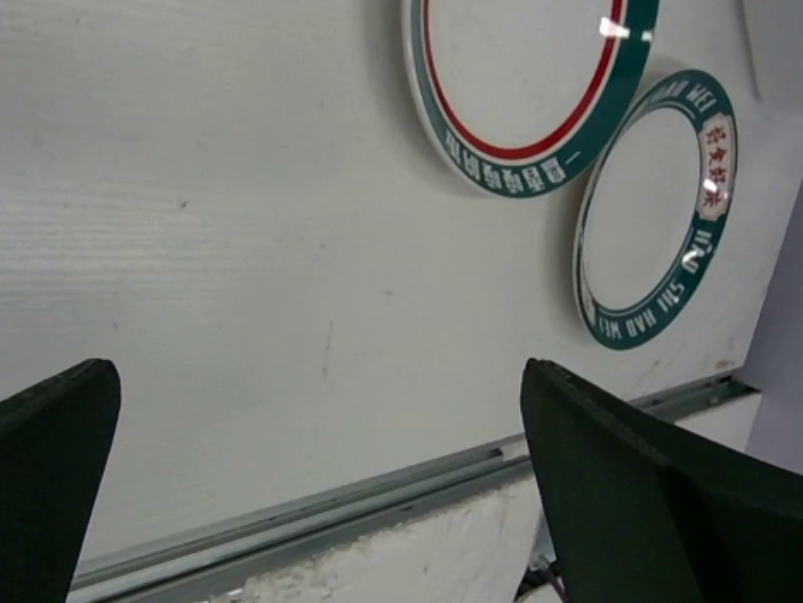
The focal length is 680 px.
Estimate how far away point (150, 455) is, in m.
0.296
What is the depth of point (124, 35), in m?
0.237
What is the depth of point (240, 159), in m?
0.280
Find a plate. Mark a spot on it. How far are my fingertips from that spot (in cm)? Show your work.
Where the fingertips would meet: at (317, 372), depth ≈ 14.9 cm
Plate: at (659, 195), depth ≈ 49.2 cm
Ahead = object depth − fingertip depth = 49.2 − 14.9 = 34.3 cm
Right of the fingertips ≈ 23.7 cm
Down from the fingertips ≈ -9.2 cm
Total distance = √(ahead² + right² + down²) = √(34.3² + 23.7² + (-9.2)²) = 42.7 cm
